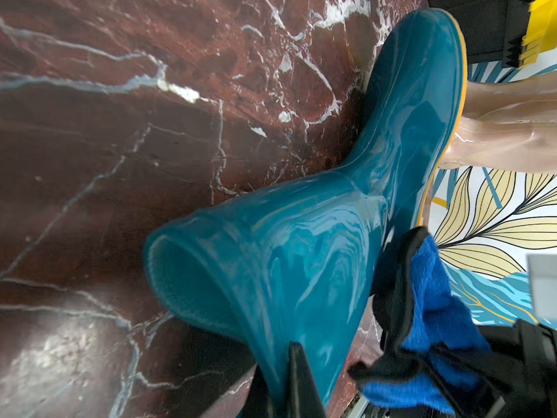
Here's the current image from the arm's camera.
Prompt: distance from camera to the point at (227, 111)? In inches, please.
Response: 5.7

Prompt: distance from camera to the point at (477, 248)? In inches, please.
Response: 25.9

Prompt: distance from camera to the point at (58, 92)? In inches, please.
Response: 3.5

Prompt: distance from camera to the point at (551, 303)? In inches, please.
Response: 6.2

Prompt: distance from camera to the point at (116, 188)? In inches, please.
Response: 4.2

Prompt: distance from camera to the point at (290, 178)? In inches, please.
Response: 7.7

